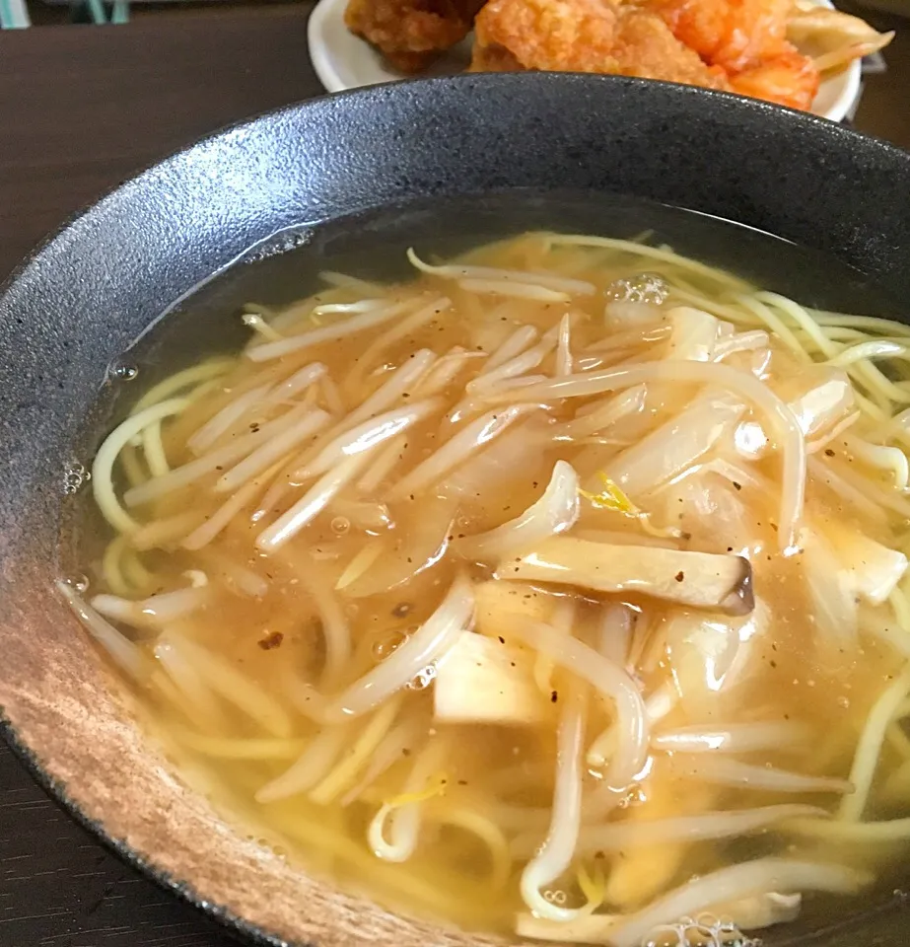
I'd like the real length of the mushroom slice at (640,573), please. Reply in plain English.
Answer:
Maybe 4.6 cm.
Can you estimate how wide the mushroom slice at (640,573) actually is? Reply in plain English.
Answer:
Best guess: 0.8 cm.
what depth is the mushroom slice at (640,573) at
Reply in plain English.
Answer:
26.1 cm from the camera.
